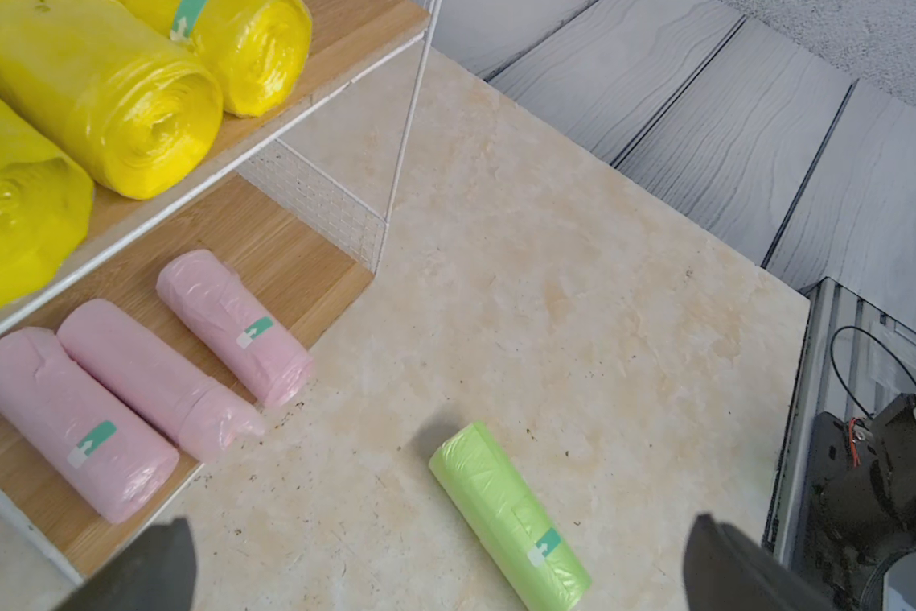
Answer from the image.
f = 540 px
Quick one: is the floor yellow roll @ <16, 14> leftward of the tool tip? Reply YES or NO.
YES
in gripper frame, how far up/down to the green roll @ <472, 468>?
The up/down offset of the green roll @ <472, 468> from the tool axis, in gripper coordinates, is 22.7 centimeters down.
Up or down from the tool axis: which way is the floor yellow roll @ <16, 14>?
In the tool frame, the vertical direction toward the floor yellow roll @ <16, 14> is up.
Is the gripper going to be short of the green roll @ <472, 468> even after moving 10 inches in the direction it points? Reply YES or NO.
NO
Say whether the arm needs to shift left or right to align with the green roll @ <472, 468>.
In this image, the green roll @ <472, 468> sits on the gripper's right.
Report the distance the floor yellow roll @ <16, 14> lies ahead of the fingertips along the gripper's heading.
Measured along the approach axis, the fingertips are short of the floor yellow roll @ <16, 14> by 13.3 centimeters.
